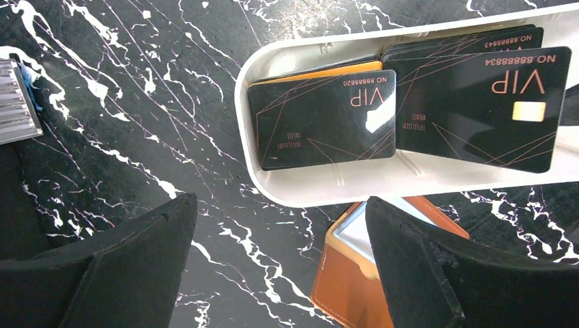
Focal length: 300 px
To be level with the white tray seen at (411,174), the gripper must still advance 4.3 cm.
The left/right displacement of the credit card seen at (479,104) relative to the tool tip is 10.5 cm to the right.
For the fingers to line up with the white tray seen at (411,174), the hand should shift 9.0 cm to the right.
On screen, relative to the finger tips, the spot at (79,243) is lower.
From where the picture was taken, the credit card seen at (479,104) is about 15.4 cm away.
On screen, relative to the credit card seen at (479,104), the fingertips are lower.
